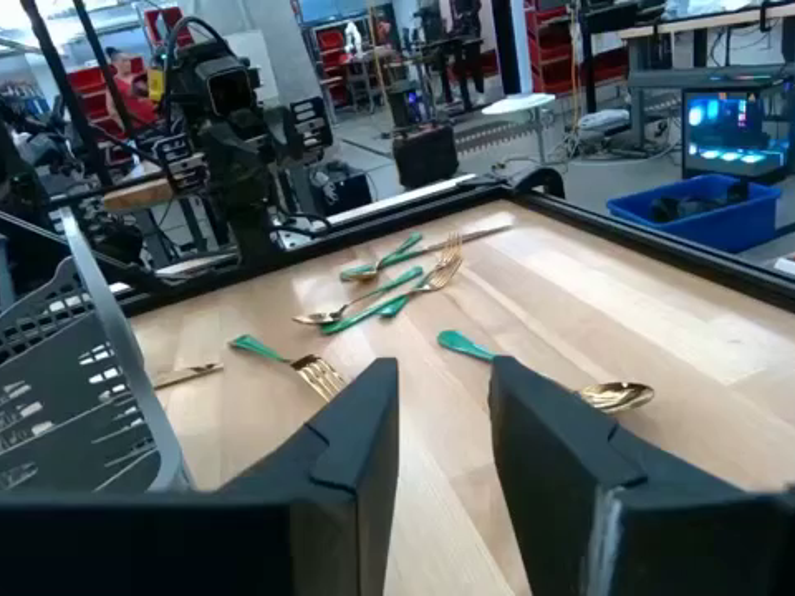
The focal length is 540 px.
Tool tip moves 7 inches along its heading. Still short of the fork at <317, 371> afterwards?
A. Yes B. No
A.

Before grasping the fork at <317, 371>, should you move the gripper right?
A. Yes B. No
B.

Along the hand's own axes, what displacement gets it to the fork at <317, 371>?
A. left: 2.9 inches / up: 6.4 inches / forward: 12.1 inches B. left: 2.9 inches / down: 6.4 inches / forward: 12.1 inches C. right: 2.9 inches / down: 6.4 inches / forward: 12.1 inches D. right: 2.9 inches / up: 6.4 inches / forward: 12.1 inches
B.

